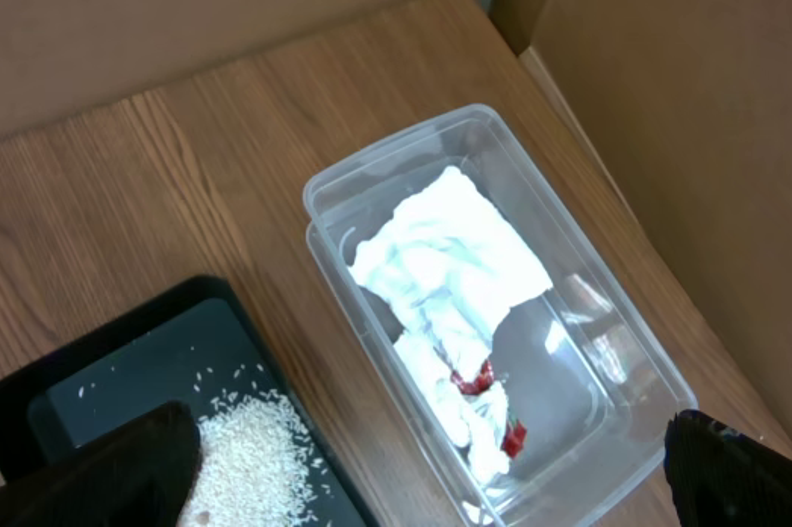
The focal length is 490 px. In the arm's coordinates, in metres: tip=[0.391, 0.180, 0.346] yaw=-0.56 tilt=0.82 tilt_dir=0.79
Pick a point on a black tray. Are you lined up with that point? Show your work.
Black tray: pixel (127, 368)
Where the gripper would land if lowered vertically: (336, 427)
Offset right in the picture ~ -0.169 m
Offset up in the picture ~ 0.042 m
Picture right, in the arm's axes = (cos(yaw), sin(yaw)) = (cos(-0.56), sin(-0.56)) = (0.847, -0.531)
Picture up, in the arm's axes = (-sin(yaw), cos(yaw)) = (0.531, 0.847)
Move = offset right * picture right + offset up * picture up = -0.169 * (0.847, -0.531) + 0.042 * (0.531, 0.847) = (-0.121, 0.125) m
Target = tip + move = (0.391, 0.180) + (-0.121, 0.125) = (0.270, 0.305) m
Length of the move = sqrt((-0.121)**2 + 0.125**2) = 0.174 m
Lined up (within 0.02 m)? 0.174 >= 0.02, so no
